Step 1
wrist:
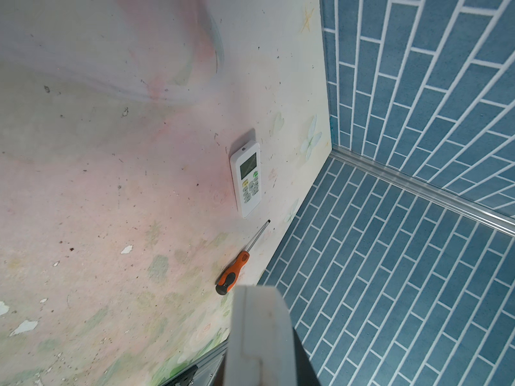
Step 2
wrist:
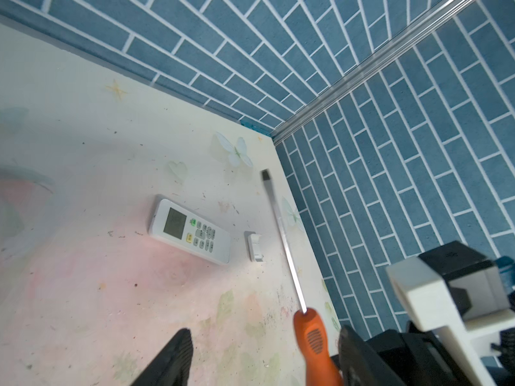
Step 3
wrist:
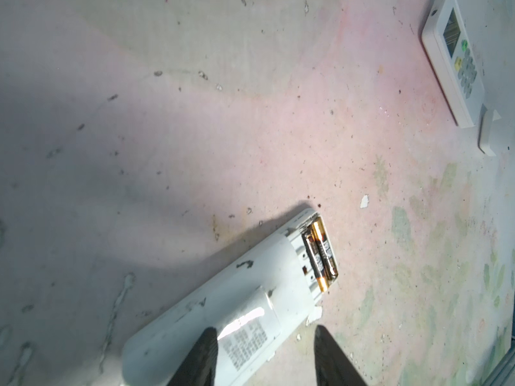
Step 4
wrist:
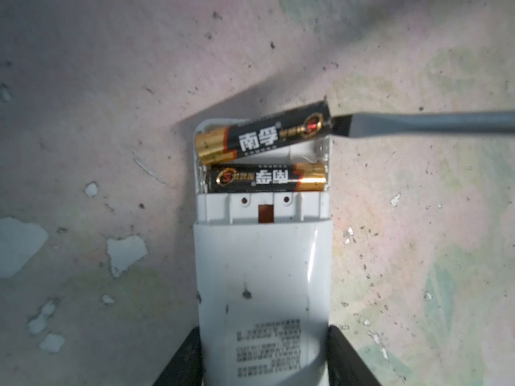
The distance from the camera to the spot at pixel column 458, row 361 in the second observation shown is 124 mm.
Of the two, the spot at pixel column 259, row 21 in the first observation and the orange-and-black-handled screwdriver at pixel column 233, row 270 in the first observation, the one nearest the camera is the spot at pixel column 259, row 21 in the first observation.
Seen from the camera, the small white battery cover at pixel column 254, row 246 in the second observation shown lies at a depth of 432 mm.
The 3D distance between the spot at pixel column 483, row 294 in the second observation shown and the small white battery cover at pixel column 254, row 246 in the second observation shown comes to 352 mm.
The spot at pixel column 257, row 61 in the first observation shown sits 288 mm from the camera.
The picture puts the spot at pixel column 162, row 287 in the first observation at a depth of 316 mm.
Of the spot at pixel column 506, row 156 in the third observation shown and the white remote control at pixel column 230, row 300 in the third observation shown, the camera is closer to the white remote control at pixel column 230, row 300 in the third observation shown.
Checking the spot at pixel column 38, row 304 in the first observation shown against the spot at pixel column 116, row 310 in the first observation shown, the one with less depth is the spot at pixel column 38, row 304 in the first observation shown.
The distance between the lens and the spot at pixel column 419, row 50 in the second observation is 547 mm.
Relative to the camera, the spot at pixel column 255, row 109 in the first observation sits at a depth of 320 mm.
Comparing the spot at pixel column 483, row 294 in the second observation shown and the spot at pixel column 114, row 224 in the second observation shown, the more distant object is the spot at pixel column 114, row 224 in the second observation shown.
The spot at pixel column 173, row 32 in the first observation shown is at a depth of 193 mm.
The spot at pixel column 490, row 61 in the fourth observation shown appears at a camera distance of 120 mm.
